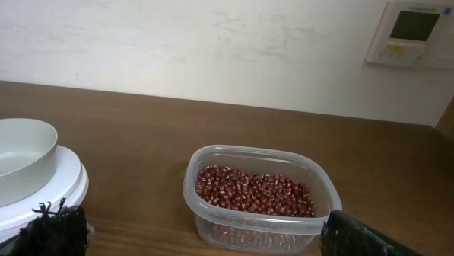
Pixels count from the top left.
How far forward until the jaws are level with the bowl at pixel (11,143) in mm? Approx. 199 mm.
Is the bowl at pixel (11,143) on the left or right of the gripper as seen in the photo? Left!
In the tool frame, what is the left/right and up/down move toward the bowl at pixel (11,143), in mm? 249 mm left / 71 mm down.
